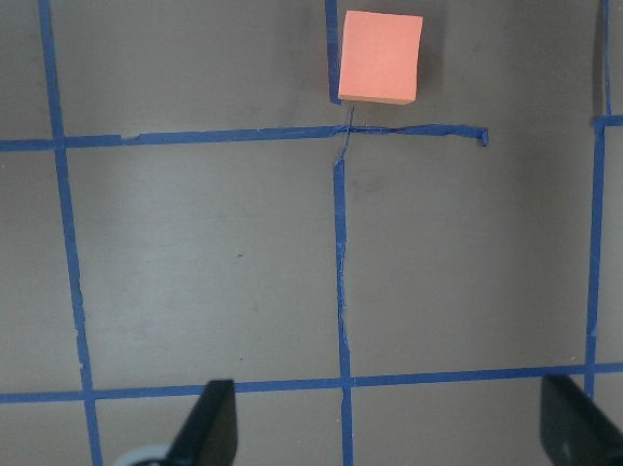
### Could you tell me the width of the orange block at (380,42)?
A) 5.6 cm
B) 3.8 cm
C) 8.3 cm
A

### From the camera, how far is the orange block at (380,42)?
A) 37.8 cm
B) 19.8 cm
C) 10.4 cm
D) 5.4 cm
A

